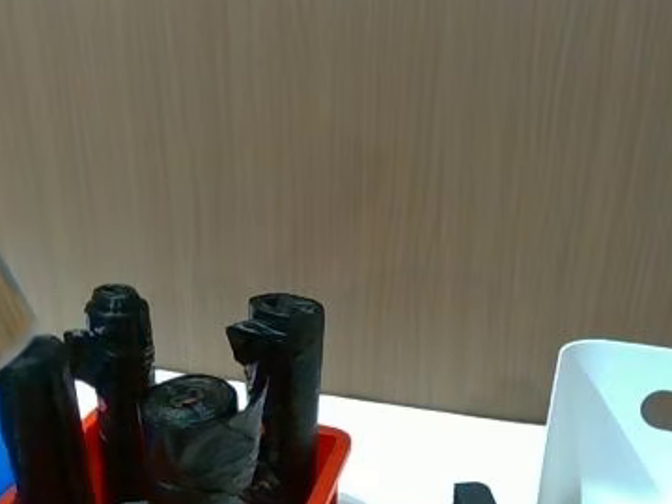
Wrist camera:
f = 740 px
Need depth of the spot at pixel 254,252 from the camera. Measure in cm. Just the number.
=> 63.4
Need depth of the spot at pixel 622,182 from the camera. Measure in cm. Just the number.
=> 54.1
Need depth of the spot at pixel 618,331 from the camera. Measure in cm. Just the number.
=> 57.6
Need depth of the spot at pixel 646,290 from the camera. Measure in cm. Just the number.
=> 56.1
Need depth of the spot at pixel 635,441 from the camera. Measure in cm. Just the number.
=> 50.9
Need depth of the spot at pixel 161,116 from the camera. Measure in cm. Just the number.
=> 61.7
